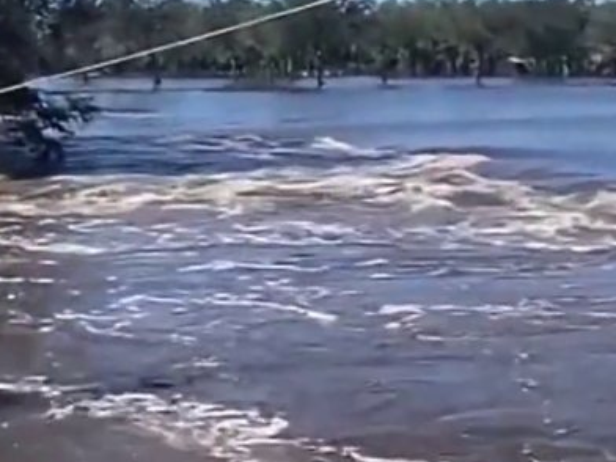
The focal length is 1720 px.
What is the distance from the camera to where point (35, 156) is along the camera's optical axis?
3573cm

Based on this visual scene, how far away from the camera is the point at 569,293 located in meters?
15.4

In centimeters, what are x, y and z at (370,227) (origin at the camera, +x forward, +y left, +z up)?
(2143, -77, 5)

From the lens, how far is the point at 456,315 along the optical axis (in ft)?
46.4

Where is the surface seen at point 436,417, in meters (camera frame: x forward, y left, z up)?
(10.35, -0.76, -1.11)

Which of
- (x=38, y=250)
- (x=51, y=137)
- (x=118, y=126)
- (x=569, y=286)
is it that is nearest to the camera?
(x=569, y=286)

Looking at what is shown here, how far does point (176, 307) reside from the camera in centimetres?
1471

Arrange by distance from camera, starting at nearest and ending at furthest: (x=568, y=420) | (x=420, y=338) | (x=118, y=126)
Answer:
(x=568, y=420), (x=420, y=338), (x=118, y=126)

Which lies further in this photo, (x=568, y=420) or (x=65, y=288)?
(x=65, y=288)

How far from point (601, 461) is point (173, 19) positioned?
50.7m

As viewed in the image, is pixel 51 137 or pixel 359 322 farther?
pixel 51 137

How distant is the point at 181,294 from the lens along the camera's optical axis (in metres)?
15.5

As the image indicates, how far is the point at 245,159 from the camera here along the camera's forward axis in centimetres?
3457

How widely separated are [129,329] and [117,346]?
797mm

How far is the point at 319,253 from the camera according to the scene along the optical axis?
61.0 ft

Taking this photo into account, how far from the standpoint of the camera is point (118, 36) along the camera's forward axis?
148 ft

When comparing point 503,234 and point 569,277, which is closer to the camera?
point 569,277

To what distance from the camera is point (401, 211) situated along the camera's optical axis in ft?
76.4

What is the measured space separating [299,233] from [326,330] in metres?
7.50

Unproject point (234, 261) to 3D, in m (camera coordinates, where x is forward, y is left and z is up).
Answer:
(17.90, 0.76, -0.32)

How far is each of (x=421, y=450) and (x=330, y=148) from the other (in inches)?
1104

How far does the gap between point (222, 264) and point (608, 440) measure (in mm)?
8297

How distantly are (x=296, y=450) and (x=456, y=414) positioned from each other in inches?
55.0
